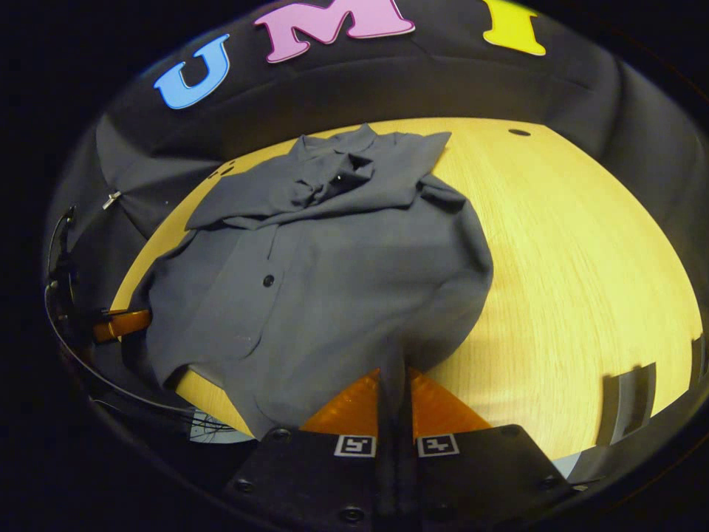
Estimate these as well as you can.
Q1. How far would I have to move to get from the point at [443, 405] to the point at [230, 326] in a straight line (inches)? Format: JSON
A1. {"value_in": 8.3}

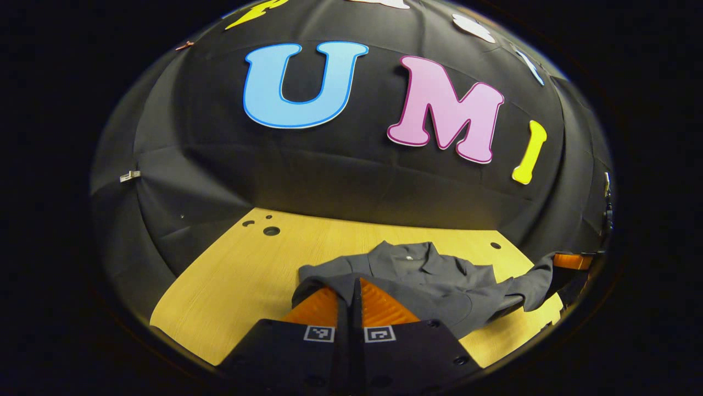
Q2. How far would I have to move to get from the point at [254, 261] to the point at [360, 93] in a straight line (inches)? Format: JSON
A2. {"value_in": 21.2}

